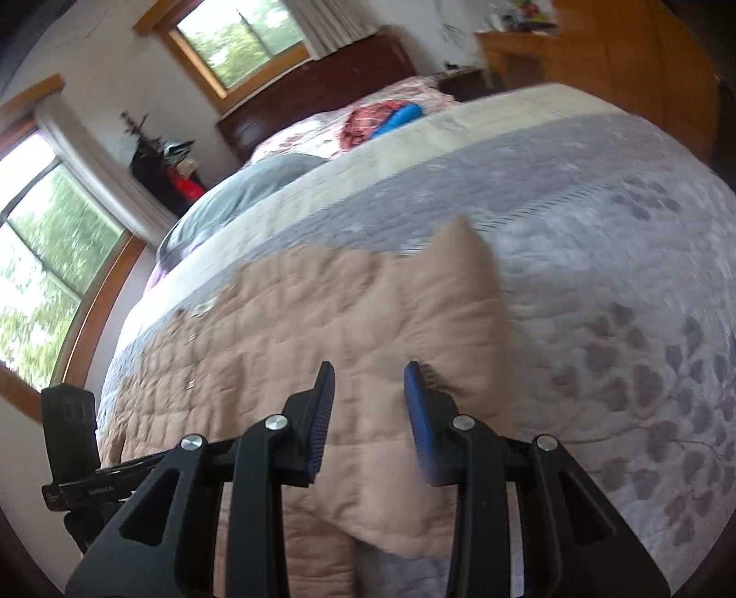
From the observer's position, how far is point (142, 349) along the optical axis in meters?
0.51

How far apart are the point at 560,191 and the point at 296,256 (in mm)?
307

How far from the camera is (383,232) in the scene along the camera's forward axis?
0.31 meters

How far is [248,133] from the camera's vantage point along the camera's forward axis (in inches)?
81.15

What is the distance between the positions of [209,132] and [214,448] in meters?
2.91

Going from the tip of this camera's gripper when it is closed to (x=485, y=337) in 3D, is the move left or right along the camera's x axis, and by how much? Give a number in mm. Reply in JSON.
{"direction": "right", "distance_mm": 66}

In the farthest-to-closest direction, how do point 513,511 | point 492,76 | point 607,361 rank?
point 492,76, point 607,361, point 513,511

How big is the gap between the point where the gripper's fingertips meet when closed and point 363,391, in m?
0.07

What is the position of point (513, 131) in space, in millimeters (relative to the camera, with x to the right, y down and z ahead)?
(215, -254, 323)

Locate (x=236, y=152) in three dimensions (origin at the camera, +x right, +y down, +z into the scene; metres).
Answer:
(-1.253, -1.403, 2.175)

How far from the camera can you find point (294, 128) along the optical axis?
6.252 feet

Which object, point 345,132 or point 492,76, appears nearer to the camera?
point 345,132

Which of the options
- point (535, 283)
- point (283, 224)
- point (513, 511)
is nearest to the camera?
point (513, 511)

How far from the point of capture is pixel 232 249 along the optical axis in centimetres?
50.5

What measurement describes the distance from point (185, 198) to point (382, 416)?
96.20 inches

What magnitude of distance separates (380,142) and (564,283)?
43.2 centimetres

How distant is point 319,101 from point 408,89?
0.81 m

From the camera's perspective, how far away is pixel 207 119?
6.248 ft

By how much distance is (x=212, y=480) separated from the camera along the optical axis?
0.06 metres

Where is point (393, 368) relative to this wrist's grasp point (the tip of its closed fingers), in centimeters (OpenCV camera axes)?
(1.5, 0.9, 5.8)

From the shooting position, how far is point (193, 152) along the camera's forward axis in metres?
2.02

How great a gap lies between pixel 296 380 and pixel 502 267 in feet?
0.67

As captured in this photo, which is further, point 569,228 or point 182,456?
point 569,228

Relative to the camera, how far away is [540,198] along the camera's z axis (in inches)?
9.39

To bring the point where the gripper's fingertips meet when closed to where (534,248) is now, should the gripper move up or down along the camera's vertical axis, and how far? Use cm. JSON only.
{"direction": "up", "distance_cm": 8.3}

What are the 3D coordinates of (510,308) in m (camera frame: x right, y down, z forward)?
(0.110, 0.005, 0.200)

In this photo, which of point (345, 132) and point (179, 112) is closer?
point (345, 132)
